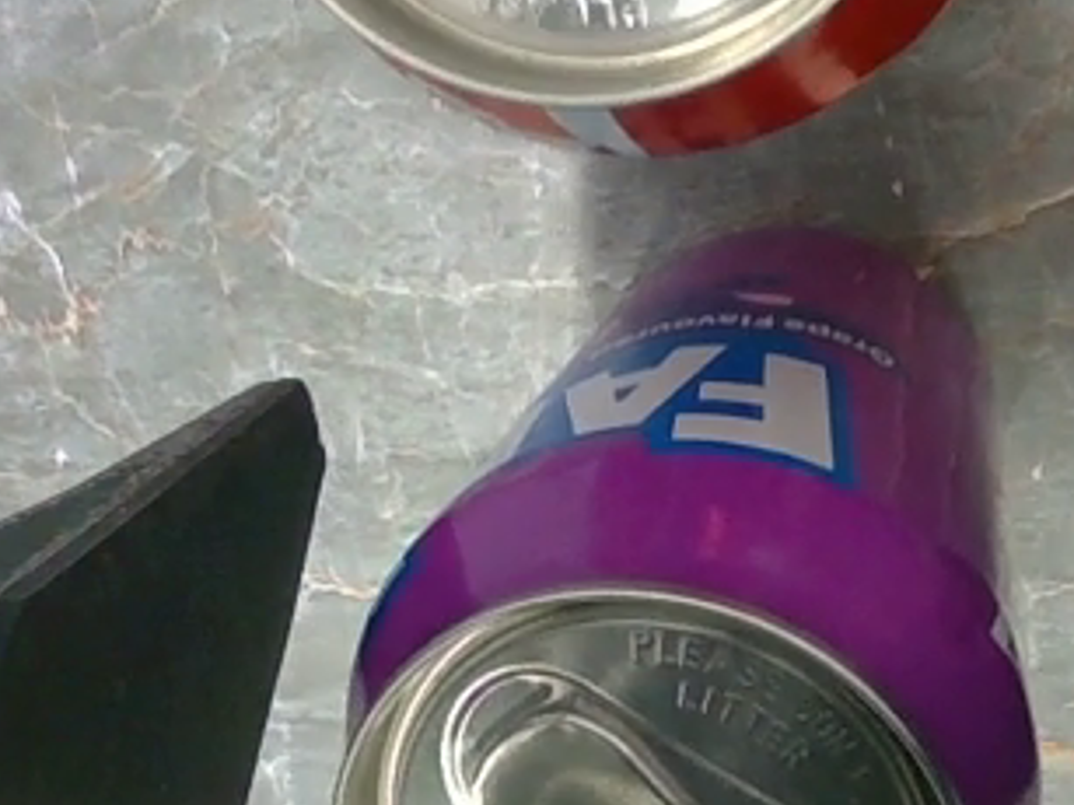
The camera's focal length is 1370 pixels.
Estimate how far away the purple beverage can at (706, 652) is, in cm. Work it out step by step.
Physical size ≈ 5.7 cm
Edges: (358, 652), (1016, 652)
Size in pixels = 1016 - 358 = 658 px
Depth = focal length × physical size / size in pixels = 1370 × 5.7 / 658 = 11.9 cm
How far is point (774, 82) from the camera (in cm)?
10.0
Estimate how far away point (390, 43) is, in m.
0.099
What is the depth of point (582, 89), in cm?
9.8
